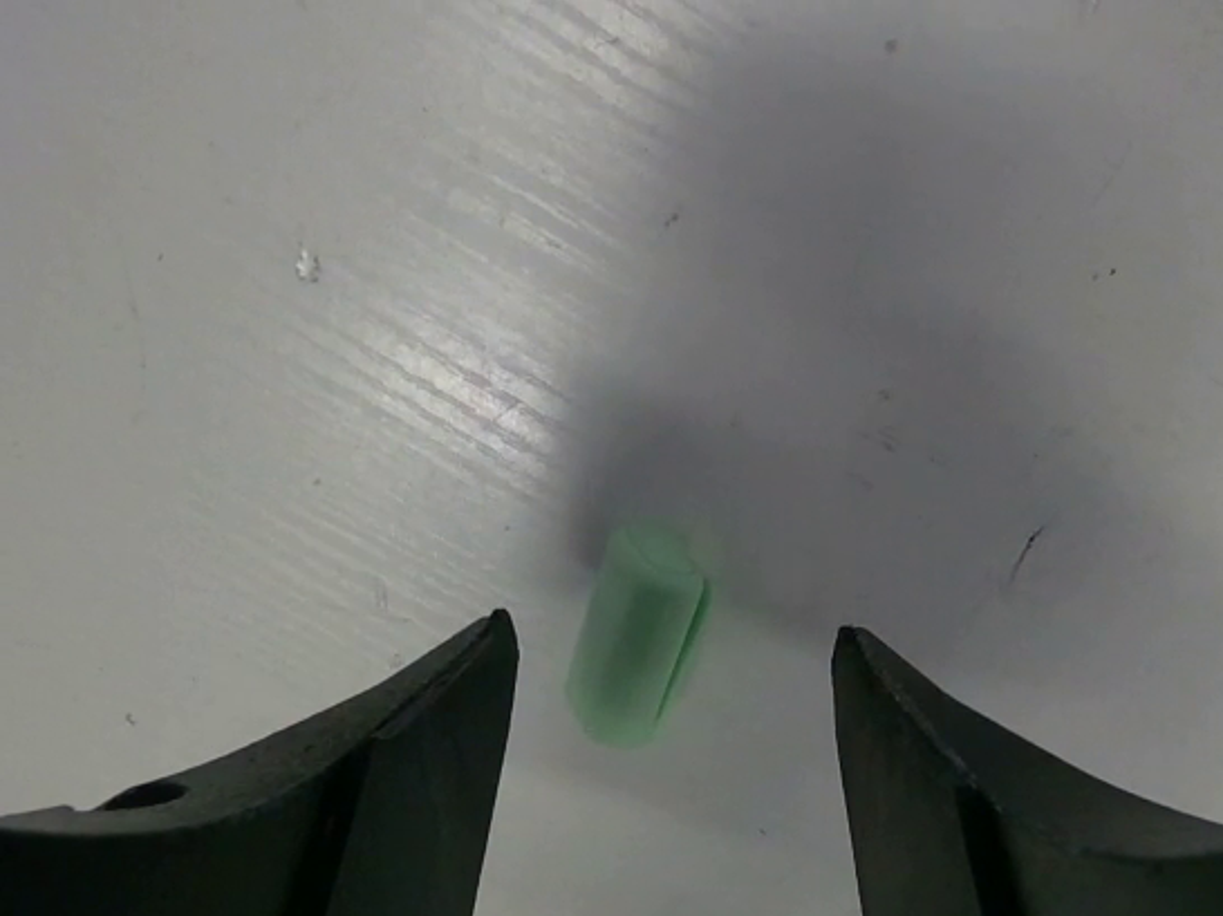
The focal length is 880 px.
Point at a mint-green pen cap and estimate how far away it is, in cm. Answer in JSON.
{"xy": [650, 594], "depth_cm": 17.2}
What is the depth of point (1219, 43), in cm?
13.4
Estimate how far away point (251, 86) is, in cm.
14.1
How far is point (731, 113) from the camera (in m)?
0.140
